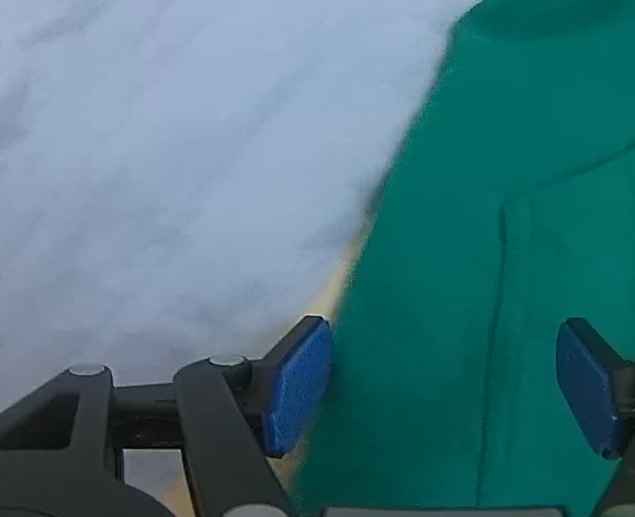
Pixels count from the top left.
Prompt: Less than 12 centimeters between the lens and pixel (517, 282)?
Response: no

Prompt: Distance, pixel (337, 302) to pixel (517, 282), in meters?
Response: 0.063

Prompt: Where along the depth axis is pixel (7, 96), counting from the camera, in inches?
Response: 6.9

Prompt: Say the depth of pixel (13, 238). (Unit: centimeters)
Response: 16.9

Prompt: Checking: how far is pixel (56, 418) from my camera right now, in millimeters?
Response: 93

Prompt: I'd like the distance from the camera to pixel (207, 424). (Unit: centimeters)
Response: 8.8

